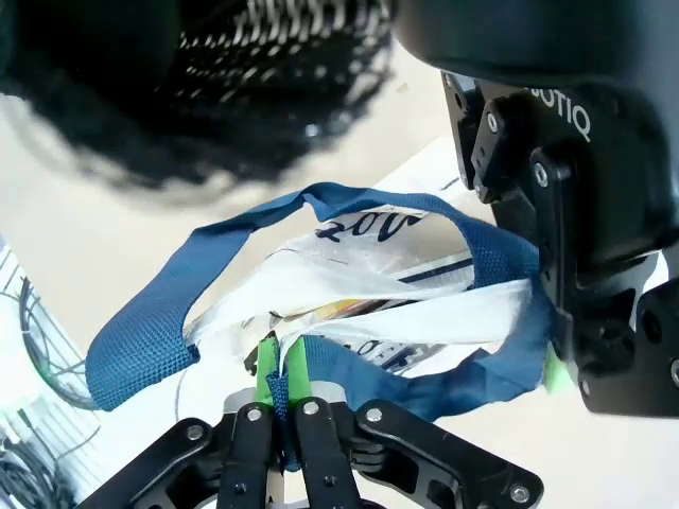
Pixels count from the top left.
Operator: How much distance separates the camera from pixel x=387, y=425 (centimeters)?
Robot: 9.3
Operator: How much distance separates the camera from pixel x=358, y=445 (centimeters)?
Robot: 9.3
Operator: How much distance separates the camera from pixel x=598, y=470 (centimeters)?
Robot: 35.3
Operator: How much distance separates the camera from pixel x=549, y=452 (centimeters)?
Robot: 35.3
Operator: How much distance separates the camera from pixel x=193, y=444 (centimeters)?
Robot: 8.4
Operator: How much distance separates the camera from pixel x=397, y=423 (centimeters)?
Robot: 9.4
